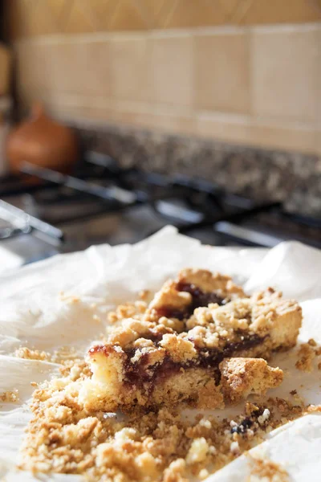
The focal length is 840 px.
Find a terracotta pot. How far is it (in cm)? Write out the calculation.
Pixel: (42, 143)
Opposite edges: (8, 137), (78, 149)
Size in the image = √((78 − 8)² + (149 − 137)²) = 71 px
Actual size ≈ 11.5 cm
Depth = focal length × actual size / size in the image = 840 × 11.5 / 71 = 136.1 cm
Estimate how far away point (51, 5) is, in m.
1.42
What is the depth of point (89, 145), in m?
1.44
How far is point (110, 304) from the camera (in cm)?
80.1
